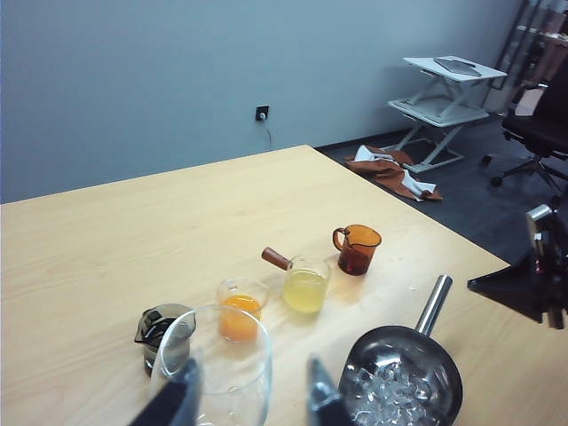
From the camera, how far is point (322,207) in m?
around 0.80 m
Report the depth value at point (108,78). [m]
around 1.73 m
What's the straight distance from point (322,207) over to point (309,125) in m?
around 2.07 m
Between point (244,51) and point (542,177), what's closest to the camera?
point (244,51)
